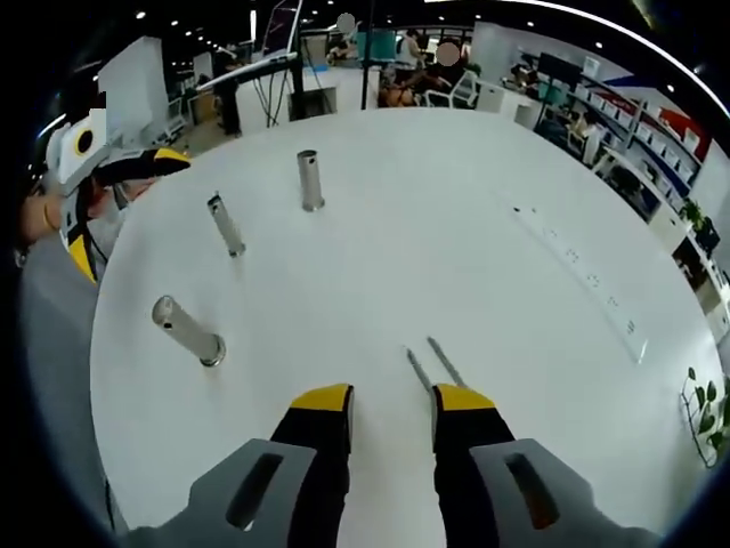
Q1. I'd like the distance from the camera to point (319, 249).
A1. 21.2 cm

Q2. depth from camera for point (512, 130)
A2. 56.7 cm

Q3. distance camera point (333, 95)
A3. 156.8 cm

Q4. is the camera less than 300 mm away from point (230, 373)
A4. yes

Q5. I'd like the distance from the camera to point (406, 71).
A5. 167.4 cm

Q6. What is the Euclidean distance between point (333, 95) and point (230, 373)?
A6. 216.4 cm

